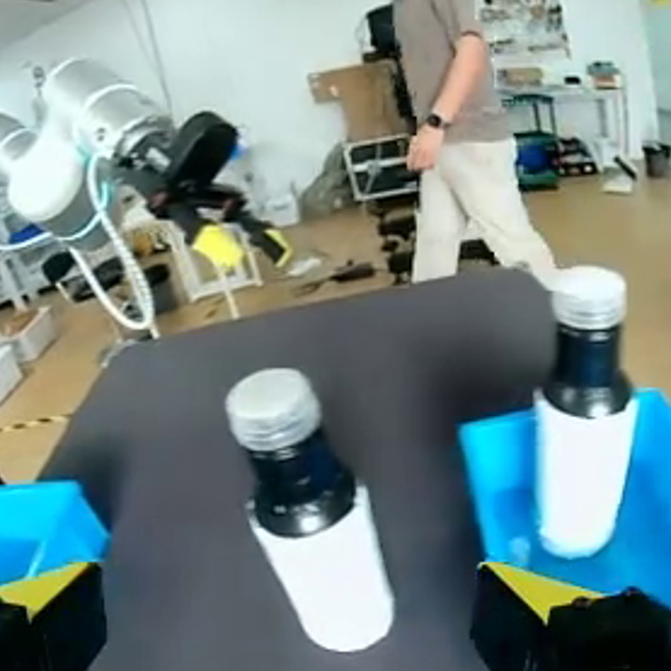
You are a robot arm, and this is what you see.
Would the bottle at [308, 509] go between two walls 4cm apart?
No
